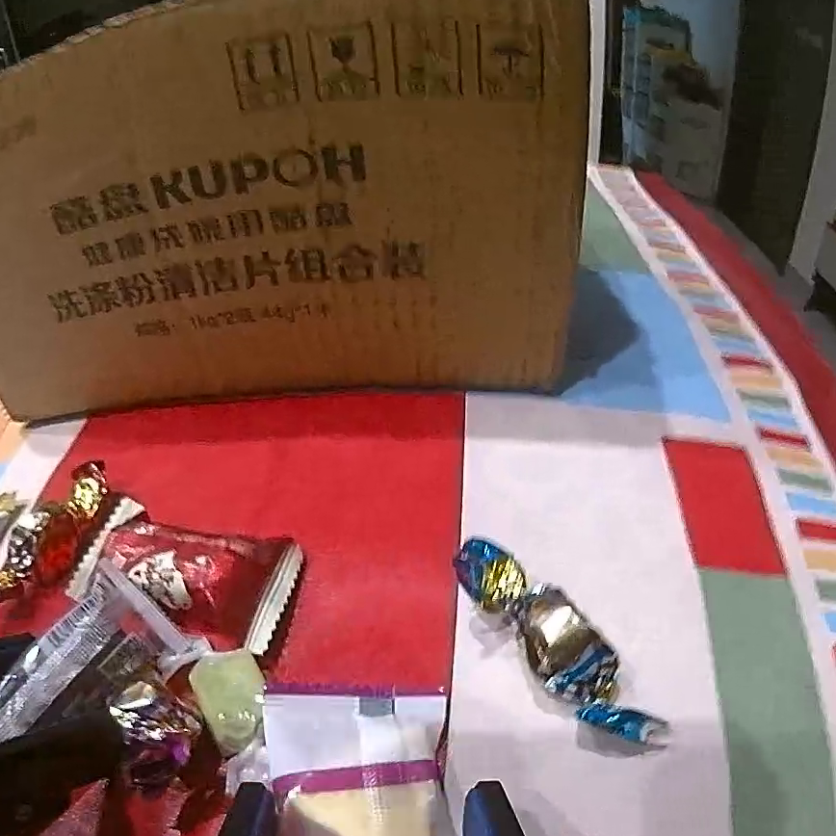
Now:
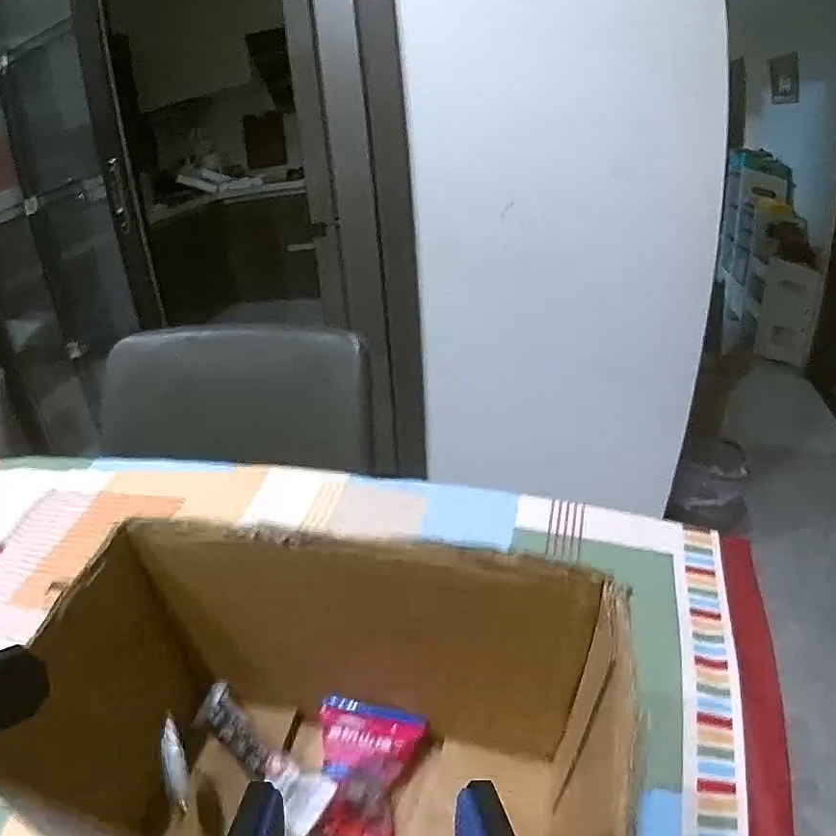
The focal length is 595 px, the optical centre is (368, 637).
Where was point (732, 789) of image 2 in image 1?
[705, 278]
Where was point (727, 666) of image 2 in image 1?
[665, 223]
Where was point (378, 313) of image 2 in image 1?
hidden
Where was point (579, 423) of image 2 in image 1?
hidden
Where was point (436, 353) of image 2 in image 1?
hidden
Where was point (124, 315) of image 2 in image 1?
hidden
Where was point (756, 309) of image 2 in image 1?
[659, 148]
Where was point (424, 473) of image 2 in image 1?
hidden
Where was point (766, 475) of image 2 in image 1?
hidden
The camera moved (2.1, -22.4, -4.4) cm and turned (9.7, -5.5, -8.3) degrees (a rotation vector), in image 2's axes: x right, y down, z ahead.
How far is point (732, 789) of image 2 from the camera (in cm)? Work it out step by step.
In image 1: (705, 278)
Lens distortion: too large to triangulate
Depth by eye ≈ 30.7 cm
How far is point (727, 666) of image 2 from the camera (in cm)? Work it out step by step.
In image 1: (665, 223)
Lens distortion: too large to triangulate
Depth by eye ≈ 36.8 cm
